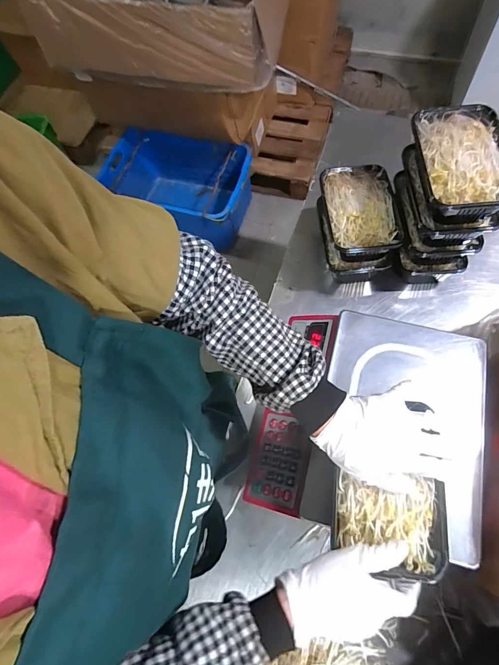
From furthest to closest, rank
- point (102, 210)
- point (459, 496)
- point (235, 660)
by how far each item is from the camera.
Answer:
point (459, 496)
point (235, 660)
point (102, 210)

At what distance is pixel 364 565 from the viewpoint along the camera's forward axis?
355 mm

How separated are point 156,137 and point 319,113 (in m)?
0.777

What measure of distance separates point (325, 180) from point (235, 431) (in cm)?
45.0

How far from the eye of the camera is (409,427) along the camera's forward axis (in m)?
0.399

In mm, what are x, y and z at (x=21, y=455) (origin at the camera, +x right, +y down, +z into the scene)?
(-109, 59, 196)

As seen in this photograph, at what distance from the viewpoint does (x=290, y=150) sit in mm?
1629

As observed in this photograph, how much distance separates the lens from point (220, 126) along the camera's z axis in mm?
1292

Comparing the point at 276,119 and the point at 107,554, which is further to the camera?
the point at 276,119

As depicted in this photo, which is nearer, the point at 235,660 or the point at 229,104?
the point at 235,660

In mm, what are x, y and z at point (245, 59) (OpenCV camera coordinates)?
(-2, -812, 1037)

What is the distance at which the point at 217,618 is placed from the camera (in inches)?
12.85

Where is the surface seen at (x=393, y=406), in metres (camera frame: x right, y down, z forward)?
(0.170, 0.084, 0.410)

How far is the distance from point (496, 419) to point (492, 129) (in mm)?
424

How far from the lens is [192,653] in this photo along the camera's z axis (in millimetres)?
309

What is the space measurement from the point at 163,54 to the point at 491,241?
3.566 ft

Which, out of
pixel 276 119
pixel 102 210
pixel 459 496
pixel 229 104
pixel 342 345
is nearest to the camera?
pixel 102 210

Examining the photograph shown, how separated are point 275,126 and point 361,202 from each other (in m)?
1.338

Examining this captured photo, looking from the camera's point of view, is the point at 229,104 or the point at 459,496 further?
the point at 229,104

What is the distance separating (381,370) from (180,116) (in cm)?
123.2

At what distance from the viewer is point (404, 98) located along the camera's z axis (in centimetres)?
192.4

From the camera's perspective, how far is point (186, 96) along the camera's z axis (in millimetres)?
1201

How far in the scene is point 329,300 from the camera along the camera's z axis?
2.242 feet
